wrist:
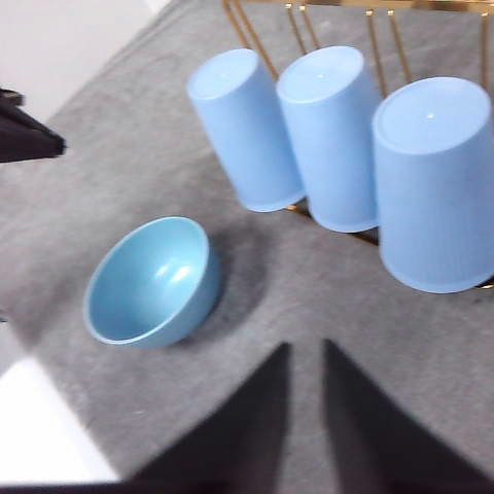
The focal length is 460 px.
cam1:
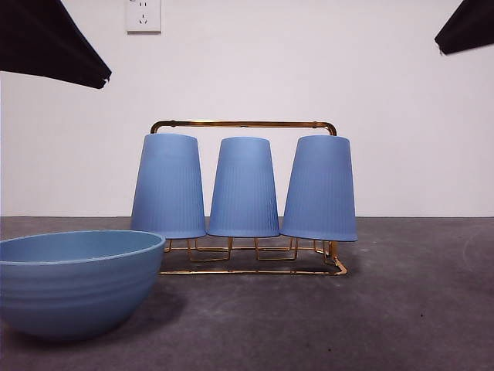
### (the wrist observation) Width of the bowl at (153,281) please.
0.120 m.

